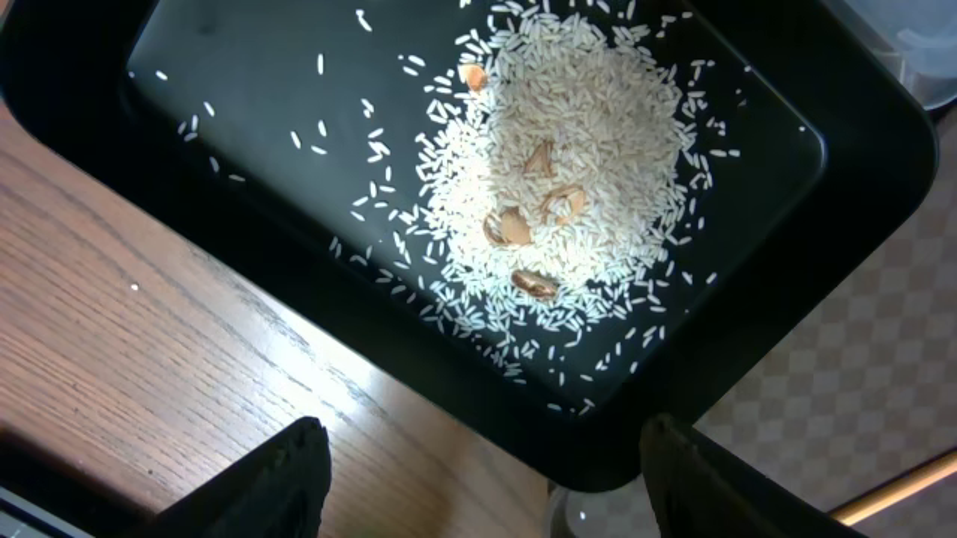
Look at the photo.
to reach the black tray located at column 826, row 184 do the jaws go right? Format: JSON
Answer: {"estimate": true}
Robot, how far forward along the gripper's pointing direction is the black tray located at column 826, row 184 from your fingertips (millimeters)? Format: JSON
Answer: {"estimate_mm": 125}
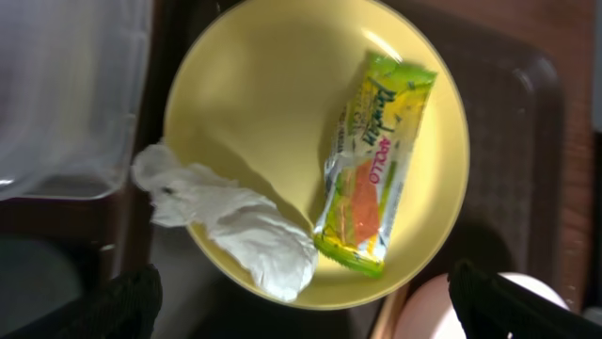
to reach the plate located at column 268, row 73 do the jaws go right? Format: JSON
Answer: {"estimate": false}
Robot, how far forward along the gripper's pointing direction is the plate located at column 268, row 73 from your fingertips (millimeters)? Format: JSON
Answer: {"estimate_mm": 118}
